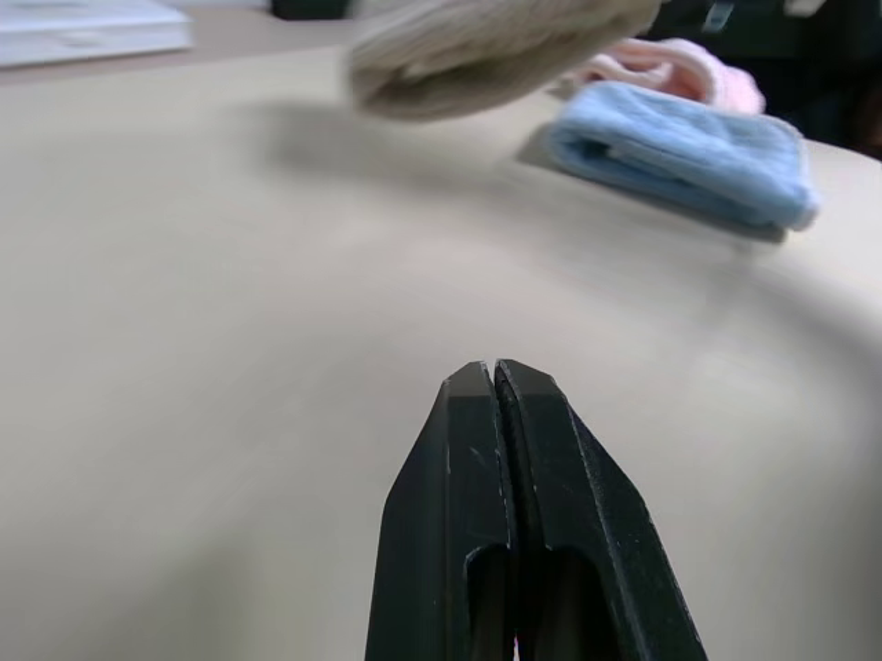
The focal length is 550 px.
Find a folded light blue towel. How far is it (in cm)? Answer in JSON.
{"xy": [689, 153], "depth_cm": 34.1}
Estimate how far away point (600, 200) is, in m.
0.345
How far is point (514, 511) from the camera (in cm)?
6.4
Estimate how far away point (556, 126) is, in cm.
36.4
